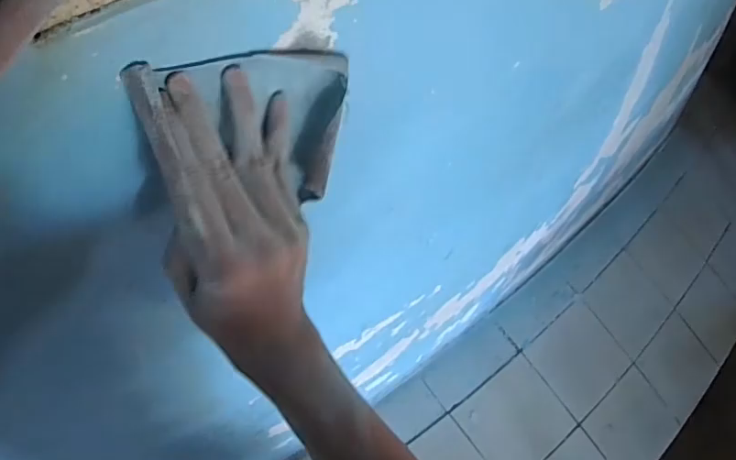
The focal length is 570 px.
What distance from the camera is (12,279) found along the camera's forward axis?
262 mm

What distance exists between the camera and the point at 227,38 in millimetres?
247

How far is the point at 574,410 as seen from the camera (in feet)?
5.170

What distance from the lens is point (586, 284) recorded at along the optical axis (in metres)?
1.841

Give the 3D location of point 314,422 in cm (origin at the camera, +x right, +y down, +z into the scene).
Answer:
(-2.8, 11.6, 32.7)

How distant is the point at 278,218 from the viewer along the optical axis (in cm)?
27.0

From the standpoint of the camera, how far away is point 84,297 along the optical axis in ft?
1.042

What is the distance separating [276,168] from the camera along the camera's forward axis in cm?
29.7

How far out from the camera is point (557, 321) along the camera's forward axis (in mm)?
1737

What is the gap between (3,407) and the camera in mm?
353

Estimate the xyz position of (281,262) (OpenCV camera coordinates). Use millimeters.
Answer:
(-40, 15, 262)

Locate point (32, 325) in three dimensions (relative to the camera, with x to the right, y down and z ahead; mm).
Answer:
(-204, 65, 303)
